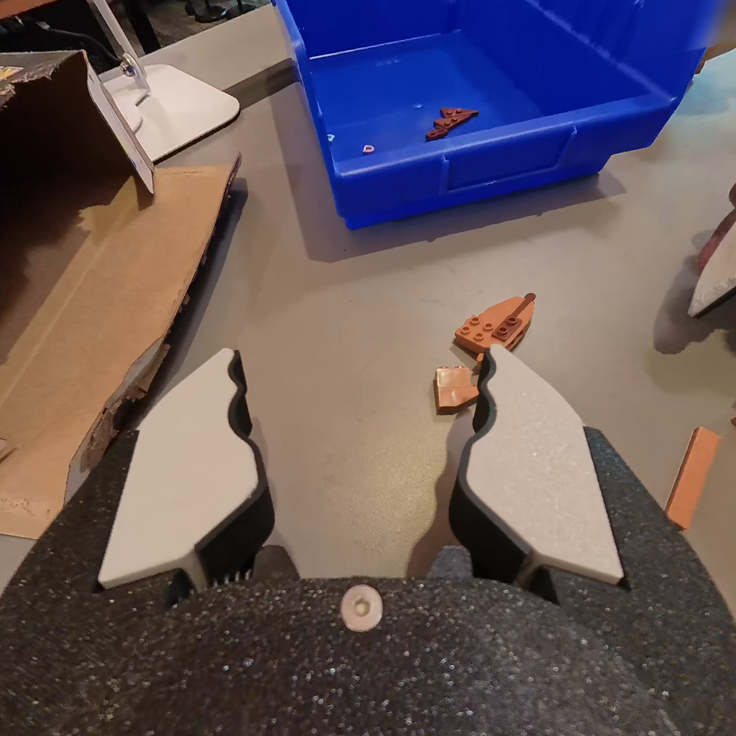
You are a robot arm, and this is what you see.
Looking at the surface at [299, 403] and the surface at [557, 429], what sits nearer the lens is the surface at [557, 429].
Of the surface at [708, 691] and the surface at [497, 247], the one sitting further away is the surface at [497, 247].
From the viewpoint of this photo, the surface at [327, 495] is 15.6 centimeters away.
The 3D distance between the surface at [10, 216] and the surface at [386, 96] comes to 31.6 centimeters.
The surface at [10, 216] is at a depth of 25.6 centimeters.
The surface at [386, 96] sits 31.6 centimeters from the camera.
Straight-line distance, the surface at [557, 429] to the surface at [327, 495]: 10.4 centimeters.
